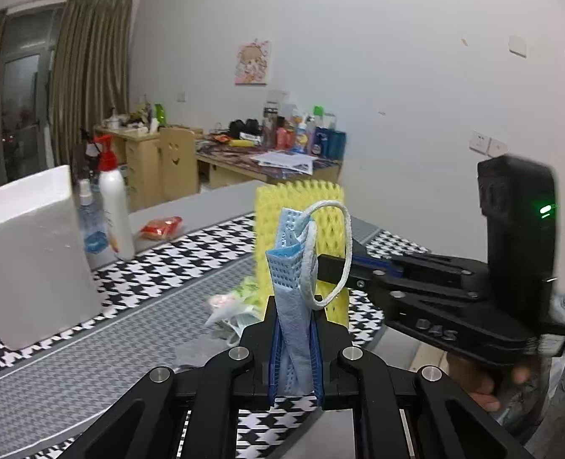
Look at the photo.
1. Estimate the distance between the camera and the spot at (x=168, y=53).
1.982 meters.
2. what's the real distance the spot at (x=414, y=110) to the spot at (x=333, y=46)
0.547 meters.
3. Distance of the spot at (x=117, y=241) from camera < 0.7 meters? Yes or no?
Yes.
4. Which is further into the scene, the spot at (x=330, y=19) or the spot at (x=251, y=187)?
The spot at (x=330, y=19).
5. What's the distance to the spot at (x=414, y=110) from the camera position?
0.978 meters.
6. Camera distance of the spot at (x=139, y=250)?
0.398 meters.
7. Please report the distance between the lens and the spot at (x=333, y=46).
1.091 meters.
